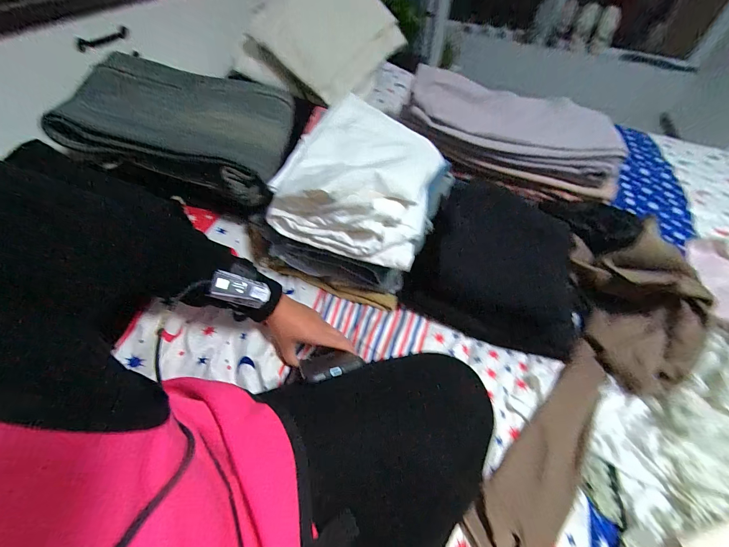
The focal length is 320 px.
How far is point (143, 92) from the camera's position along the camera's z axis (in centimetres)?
57.1

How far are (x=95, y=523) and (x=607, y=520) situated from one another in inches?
20.83

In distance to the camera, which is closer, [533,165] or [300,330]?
[300,330]

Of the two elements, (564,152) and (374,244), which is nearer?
(374,244)

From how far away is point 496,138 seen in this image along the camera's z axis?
69.0cm

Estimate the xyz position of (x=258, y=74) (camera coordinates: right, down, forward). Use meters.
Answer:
(-0.261, -0.490, 0.795)

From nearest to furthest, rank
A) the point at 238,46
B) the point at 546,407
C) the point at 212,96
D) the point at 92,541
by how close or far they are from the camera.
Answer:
the point at 92,541 < the point at 546,407 < the point at 212,96 < the point at 238,46

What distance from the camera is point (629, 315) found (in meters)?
0.545

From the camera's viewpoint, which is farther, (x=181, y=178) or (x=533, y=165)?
(x=533, y=165)

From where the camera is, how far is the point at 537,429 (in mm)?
461

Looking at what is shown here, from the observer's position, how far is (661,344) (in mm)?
488

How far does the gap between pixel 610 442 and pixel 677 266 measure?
0.336 meters

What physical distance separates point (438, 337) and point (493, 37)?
262.8 centimetres

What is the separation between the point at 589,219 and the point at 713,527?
47.6cm

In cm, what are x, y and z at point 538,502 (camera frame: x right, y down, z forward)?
(21.7, 28.6, 40.3)

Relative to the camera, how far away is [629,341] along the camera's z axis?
51.4 cm

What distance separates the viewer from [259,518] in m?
0.292

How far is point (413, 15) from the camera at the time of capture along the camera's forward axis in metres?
1.347

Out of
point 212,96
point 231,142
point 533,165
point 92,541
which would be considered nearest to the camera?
point 92,541

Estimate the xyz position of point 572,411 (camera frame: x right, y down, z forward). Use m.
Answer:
(0.308, 0.204, 0.478)

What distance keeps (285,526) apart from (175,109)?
651mm

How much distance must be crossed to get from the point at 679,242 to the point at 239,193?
942mm

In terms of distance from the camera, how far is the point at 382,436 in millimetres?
411
